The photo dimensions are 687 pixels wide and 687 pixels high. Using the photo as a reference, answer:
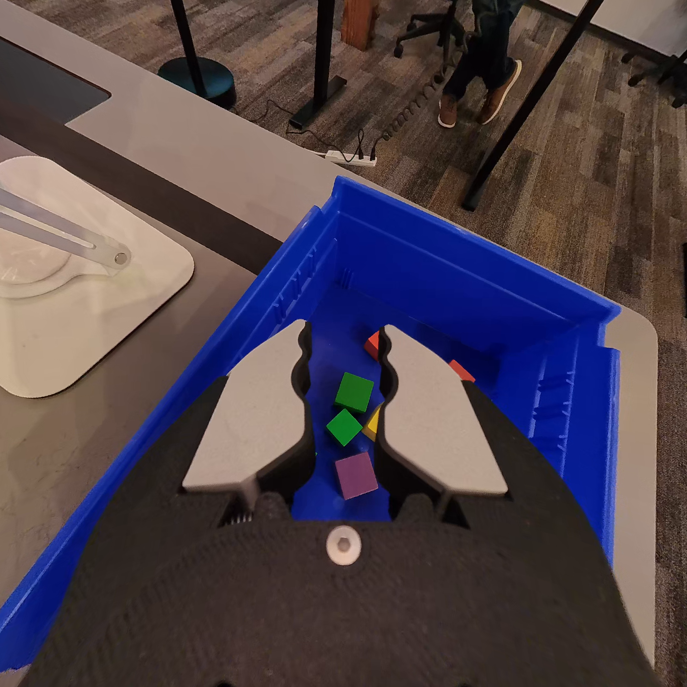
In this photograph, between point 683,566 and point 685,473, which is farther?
point 685,473

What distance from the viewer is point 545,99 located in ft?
6.967

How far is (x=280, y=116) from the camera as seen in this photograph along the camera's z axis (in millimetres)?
1617

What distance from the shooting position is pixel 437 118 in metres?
1.835

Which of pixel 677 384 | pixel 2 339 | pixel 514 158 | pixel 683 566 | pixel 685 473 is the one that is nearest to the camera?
pixel 2 339

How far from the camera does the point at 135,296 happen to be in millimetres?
250

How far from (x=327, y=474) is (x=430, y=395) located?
6.32 inches

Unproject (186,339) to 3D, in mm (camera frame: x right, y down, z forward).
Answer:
(-134, -3, 246)

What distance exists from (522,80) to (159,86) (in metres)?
2.950

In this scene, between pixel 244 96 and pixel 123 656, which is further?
pixel 244 96

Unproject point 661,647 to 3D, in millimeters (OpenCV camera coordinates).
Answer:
(1002, 959, 909)

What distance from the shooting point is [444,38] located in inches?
76.20

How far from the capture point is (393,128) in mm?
1729

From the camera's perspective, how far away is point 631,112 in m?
2.243

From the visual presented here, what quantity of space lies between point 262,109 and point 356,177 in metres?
1.747

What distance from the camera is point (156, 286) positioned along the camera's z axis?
0.257m

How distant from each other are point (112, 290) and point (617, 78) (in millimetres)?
3981
